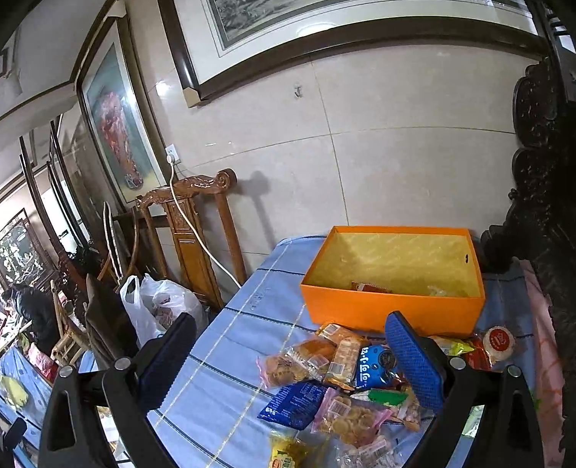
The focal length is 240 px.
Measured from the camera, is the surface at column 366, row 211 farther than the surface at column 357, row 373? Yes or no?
Yes.
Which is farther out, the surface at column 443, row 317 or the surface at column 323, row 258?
Of the surface at column 443, row 317 and the surface at column 323, row 258, the camera is farther from the surface at column 323, row 258.
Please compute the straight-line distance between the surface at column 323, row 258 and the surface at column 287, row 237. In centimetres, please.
distance from the surface at column 323, row 258 to the surface at column 287, row 237 is roughly 29.6 cm
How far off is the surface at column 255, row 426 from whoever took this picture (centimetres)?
The camera sees the surface at column 255, row 426 at a depth of 29.3 cm.
